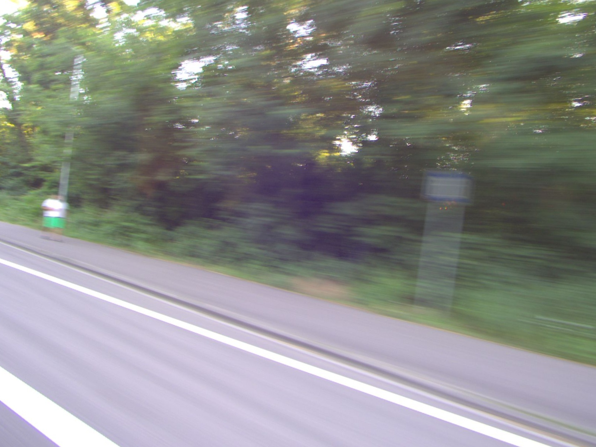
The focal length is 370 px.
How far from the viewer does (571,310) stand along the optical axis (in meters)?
6.95

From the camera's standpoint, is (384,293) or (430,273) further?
(430,273)

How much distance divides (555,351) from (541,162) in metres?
3.21

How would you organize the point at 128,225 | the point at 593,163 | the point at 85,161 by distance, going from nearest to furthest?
the point at 593,163
the point at 128,225
the point at 85,161

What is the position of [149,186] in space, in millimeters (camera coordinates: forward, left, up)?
(14975, 6158, 1471)

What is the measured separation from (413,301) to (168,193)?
11.2 m

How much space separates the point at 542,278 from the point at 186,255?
10.5 metres

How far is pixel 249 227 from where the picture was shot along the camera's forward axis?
10.6m

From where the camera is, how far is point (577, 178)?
22.9 feet

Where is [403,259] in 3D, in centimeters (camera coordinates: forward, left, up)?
(941, -265, -87)

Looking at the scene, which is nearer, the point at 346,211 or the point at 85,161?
the point at 346,211

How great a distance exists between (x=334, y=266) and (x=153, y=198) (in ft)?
28.8

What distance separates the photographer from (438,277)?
803cm

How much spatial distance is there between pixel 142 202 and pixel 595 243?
14.3m

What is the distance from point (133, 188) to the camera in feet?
51.0

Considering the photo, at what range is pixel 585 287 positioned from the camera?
6616 millimetres

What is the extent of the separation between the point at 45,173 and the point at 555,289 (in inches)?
1384

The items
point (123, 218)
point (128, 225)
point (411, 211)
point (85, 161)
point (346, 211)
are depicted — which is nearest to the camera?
point (411, 211)

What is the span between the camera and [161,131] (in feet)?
40.3

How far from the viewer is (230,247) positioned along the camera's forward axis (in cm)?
1221

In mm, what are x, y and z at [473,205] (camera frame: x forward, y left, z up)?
(10695, -4965, 481)

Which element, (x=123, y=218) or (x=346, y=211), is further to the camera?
(x=123, y=218)

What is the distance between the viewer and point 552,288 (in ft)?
23.2
